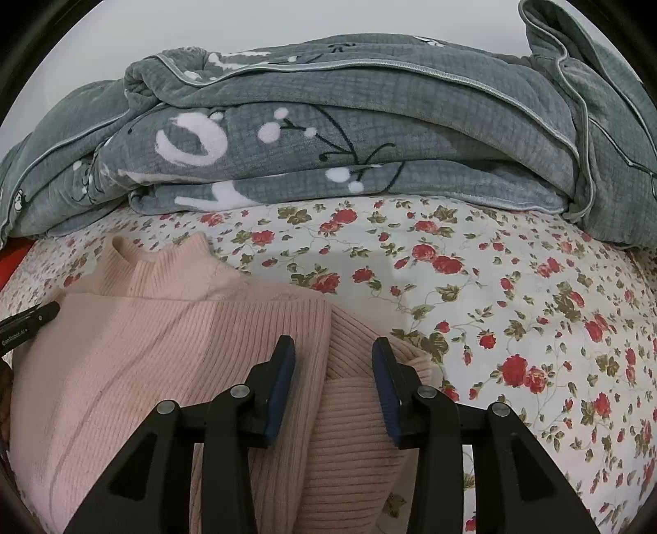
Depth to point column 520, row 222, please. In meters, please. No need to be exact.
Close to 0.20 meters.
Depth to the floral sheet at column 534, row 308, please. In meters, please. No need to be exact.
Close to 0.14 meters.
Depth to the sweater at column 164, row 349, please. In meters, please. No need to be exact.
Close to 0.12 meters.
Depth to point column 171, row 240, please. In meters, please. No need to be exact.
Close to 0.23 meters.
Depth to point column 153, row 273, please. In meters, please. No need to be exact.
Close to 0.17 meters.
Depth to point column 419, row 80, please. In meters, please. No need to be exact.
Close to 0.16 meters.
